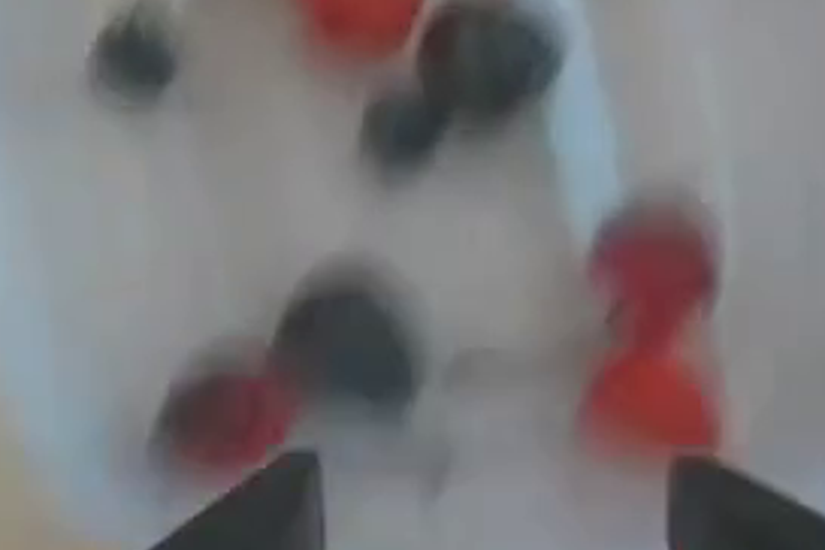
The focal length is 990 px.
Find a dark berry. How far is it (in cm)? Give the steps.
Position in the image: (131, 58)
Opposite edges: (134, 7), (134, 101)
Apparent size = 101 − 7 = 94 px
Actual size ≈ 1.7 cm
Depth = focal length × actual size ÷ apparent size = 990 × 1.7 ÷ 94 = 17.9 cm
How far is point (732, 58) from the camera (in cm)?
19.9
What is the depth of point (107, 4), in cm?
18.3
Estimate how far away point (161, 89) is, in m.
0.183
